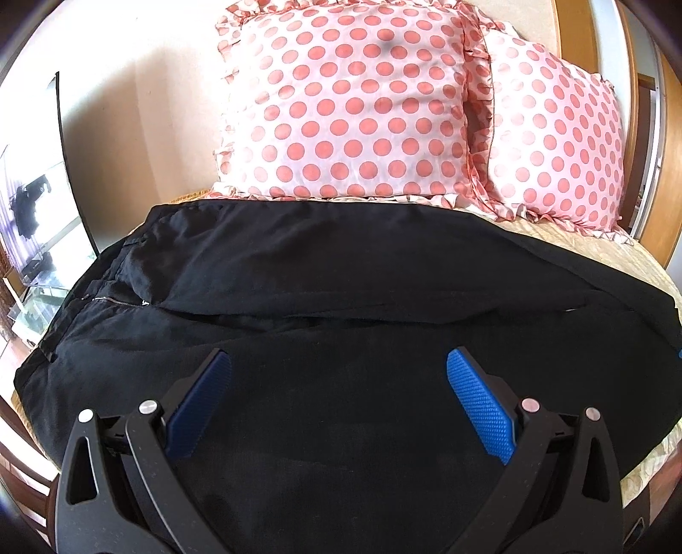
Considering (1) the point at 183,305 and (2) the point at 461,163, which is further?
(2) the point at 461,163

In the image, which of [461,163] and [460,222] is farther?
[461,163]

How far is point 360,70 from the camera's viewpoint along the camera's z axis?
0.32 metres

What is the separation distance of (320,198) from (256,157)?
0.13m

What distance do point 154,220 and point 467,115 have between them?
0.62 metres

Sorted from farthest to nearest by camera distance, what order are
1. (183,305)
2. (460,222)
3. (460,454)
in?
(460,222) > (183,305) > (460,454)

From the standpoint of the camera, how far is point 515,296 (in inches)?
7.74

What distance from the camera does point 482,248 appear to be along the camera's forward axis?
263 millimetres

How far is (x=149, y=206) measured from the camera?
588 millimetres

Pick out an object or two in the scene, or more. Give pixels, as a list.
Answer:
- glass table (38,273)

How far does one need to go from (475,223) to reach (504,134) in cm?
23.2

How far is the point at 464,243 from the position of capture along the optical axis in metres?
0.27

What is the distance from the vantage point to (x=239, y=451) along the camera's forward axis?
0.404 ft

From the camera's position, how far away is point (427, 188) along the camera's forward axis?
38.7cm

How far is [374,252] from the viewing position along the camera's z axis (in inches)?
10.67

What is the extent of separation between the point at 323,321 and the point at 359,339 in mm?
32

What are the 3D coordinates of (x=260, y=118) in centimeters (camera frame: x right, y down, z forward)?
(-13.2, -26.5, 35.9)

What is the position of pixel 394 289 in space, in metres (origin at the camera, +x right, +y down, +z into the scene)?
(0.046, 0.008, 0.216)
